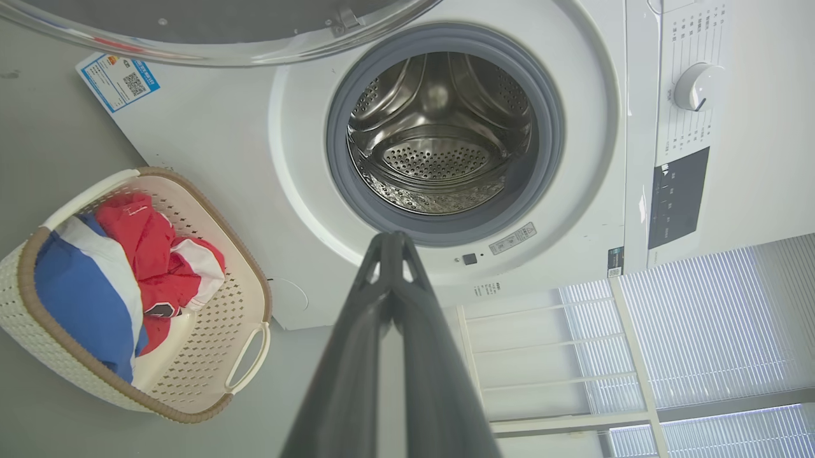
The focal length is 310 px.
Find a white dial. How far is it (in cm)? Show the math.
Pixel: (697, 90)
Edges: (693, 111), (704, 63)
Span in the image = √((704 - 693)² + (111 - 63)²) = 49 px
Actual span ≈ 5.7 cm
Distance = focal length × actual span / span in the image = 310 × 5.7 / 49 = 36.1 cm
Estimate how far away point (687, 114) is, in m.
0.394
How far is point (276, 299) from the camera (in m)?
0.657
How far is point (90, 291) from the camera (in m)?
0.311
